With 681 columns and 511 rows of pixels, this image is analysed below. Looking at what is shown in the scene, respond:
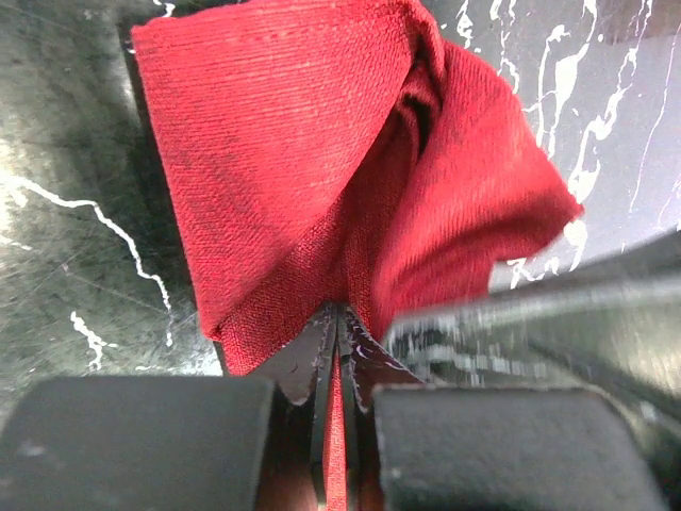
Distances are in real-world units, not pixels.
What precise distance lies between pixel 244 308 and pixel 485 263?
0.234ft

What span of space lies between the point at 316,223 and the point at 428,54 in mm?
55

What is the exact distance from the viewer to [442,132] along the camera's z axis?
10.9 cm

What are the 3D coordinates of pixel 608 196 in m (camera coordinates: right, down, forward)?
(0.145, -0.034, 0.225)

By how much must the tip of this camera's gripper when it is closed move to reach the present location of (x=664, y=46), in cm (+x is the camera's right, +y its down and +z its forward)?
(15.5, -12.0, 4.6)

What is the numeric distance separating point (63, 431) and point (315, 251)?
99 mm

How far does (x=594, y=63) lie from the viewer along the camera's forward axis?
176mm

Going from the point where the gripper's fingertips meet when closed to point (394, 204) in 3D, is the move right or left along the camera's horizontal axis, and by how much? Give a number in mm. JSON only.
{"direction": "right", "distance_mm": 18}

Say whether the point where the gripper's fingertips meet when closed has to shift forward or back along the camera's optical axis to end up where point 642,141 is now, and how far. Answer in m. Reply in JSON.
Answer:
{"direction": "forward", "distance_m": 0.070}

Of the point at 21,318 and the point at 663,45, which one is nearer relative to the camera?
the point at 21,318

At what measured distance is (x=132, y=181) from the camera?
0.348 ft

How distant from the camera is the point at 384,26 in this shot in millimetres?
100

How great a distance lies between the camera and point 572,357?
0.295 feet

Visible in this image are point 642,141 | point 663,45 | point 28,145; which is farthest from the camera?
point 642,141

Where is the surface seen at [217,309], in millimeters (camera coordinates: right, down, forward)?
(-36, 14, 120)

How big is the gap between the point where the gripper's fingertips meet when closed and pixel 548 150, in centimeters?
12.1

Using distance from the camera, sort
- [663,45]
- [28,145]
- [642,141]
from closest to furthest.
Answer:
1. [28,145]
2. [663,45]
3. [642,141]

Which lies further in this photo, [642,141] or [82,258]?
[642,141]

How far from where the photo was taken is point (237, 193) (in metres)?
0.106

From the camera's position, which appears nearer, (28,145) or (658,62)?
(28,145)

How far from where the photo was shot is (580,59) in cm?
17.1

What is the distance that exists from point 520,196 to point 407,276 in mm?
36

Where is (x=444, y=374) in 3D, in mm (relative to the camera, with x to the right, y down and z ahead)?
(25, 28, 100)

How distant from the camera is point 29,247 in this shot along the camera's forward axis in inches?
3.96

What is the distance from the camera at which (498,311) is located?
94 millimetres

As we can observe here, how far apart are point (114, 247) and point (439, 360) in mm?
90

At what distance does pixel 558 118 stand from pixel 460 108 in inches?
3.86
